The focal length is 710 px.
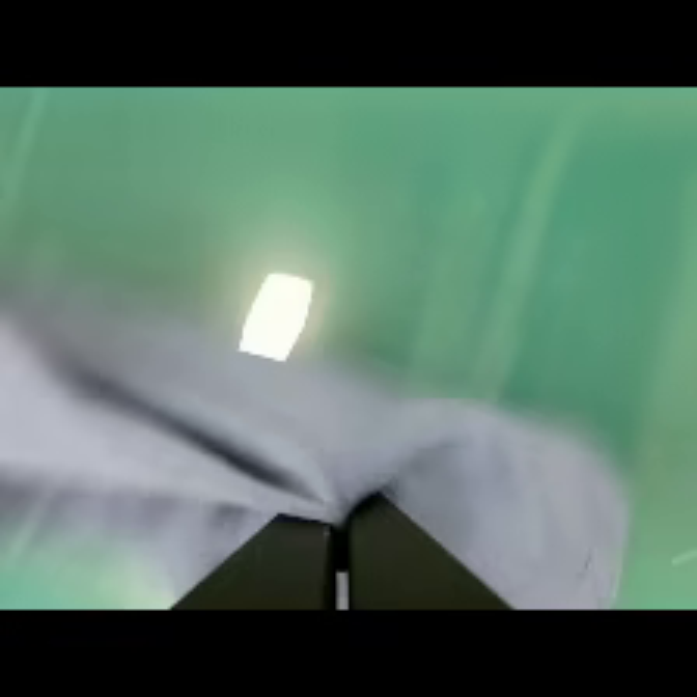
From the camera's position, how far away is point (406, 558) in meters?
0.119

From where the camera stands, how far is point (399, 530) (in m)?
0.131

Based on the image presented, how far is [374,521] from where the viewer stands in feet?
0.445

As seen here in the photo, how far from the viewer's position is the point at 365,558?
4.88 inches

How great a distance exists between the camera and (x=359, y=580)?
0.406 ft

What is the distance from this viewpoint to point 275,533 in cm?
13.0
